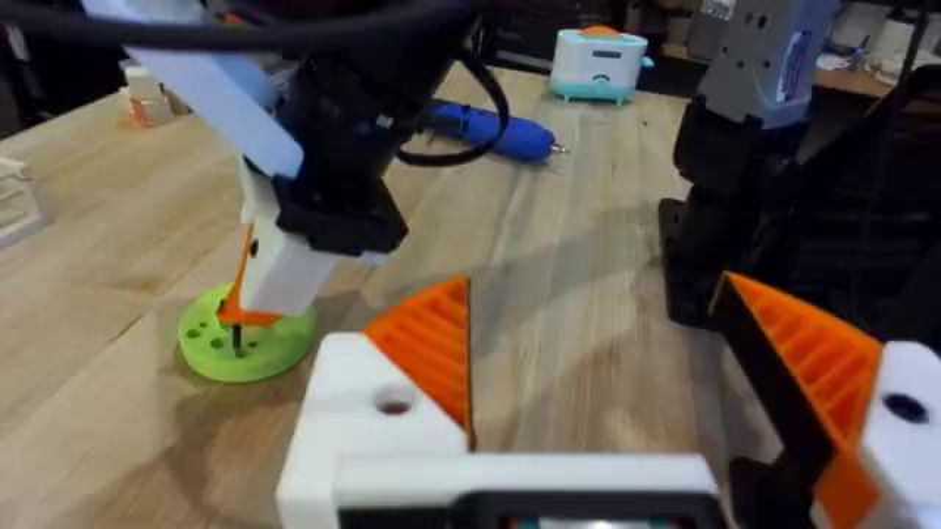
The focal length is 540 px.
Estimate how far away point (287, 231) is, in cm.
23.7
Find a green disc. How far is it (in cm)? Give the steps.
Location: (275, 346)
Edges: (181, 320), (304, 356)
Size in pixels = sqrt((304 - 181)^2 + (356 - 320)^2) = 128 px
Real size ≈ 8.4 cm
Distance = focal length * real size / size in pixels = 540 * 8.4 / 128 = 35.4 cm
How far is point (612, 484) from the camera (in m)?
0.100
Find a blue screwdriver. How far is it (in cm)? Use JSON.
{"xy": [468, 124], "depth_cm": 64.3}
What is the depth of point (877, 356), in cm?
16.6
